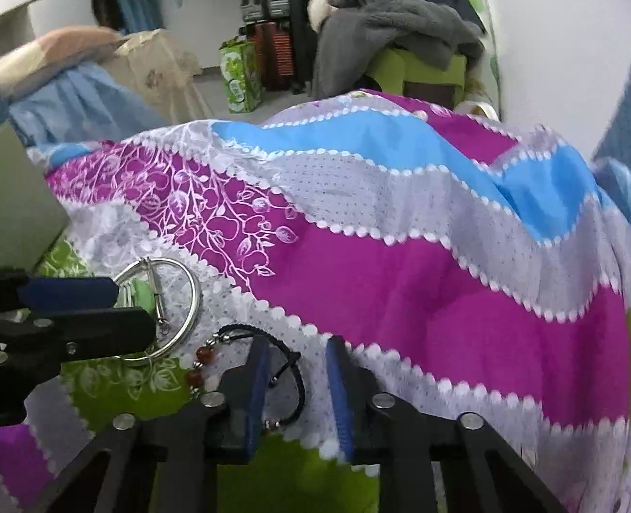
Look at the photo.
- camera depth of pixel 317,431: 94 mm
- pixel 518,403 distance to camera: 96 mm
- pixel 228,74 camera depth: 1136 mm
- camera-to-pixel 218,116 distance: 1293 mm
